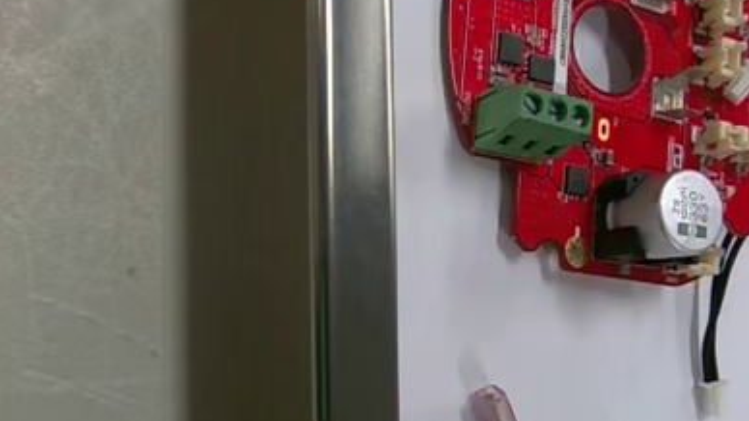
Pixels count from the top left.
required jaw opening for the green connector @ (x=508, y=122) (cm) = 2.2
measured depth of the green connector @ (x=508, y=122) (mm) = 141
